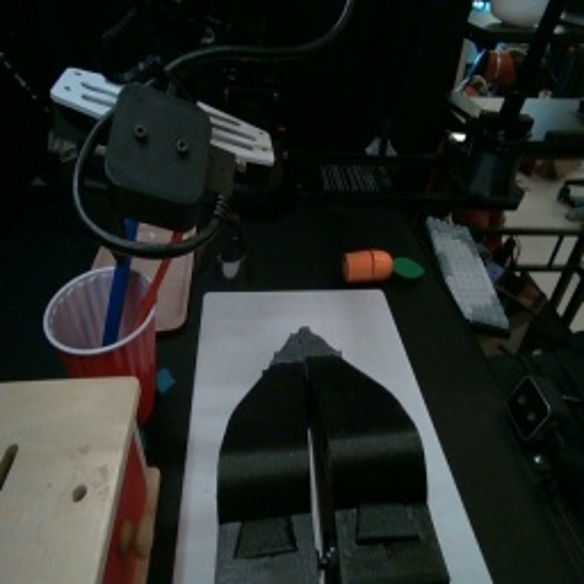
I want to know how far the spot at pixel x=347, y=350 is from the small orange toy seen at x=366, y=265. Tell me briefly.
~125 millimeters
What's the depth to the spot at pixel x=560, y=448? Answer in a sentence.
It's roughly 364 millimeters from the lens.
Compared with the small orange toy seen at x=366, y=265, is the spot at pixel x=347, y=350 closer to the camera?
yep
